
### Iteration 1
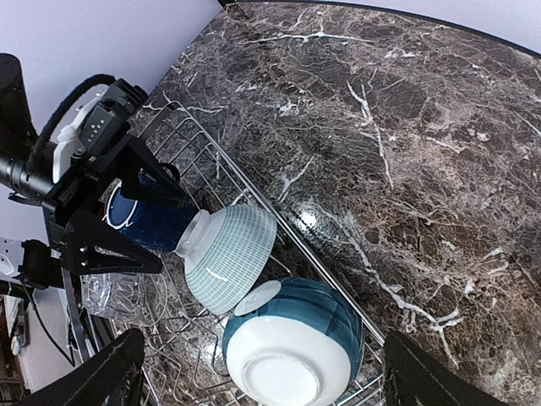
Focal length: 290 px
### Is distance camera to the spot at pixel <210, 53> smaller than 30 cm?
No

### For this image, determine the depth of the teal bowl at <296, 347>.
Roughly 16.9 cm


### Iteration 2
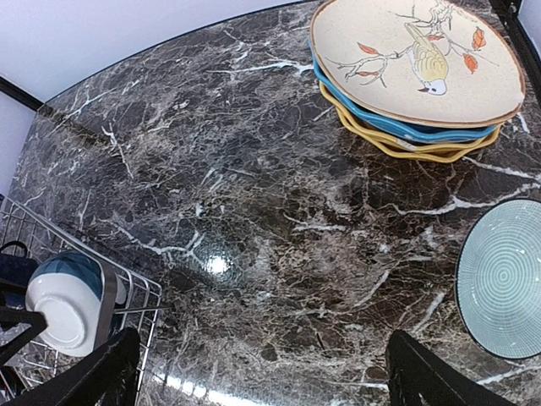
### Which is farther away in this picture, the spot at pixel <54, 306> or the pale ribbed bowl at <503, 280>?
The spot at pixel <54, 306>


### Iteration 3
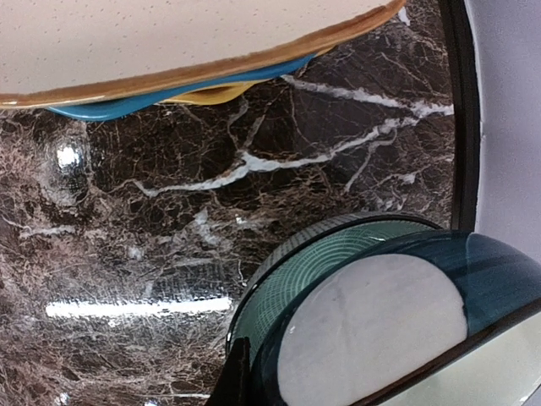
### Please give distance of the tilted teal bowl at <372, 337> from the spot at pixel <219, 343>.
Roughly 14.1 cm

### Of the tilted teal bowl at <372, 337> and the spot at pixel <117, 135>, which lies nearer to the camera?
The tilted teal bowl at <372, 337>

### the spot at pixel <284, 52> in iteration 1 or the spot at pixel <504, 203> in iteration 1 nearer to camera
The spot at pixel <504, 203> in iteration 1

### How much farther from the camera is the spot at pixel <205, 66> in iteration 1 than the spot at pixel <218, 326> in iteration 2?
27.8 cm

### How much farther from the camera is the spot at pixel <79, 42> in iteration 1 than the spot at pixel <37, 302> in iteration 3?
32.9 cm

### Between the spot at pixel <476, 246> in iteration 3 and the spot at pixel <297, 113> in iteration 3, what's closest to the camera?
The spot at pixel <476, 246> in iteration 3

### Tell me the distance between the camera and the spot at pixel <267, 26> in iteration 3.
Roughly 6.1 cm

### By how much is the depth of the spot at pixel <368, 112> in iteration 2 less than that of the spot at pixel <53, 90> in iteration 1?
30.3 cm

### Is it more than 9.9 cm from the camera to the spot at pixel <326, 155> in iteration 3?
Yes

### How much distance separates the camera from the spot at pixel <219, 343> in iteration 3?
Roughly 16.8 cm

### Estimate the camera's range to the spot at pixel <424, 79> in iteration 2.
Roughly 19.8 cm

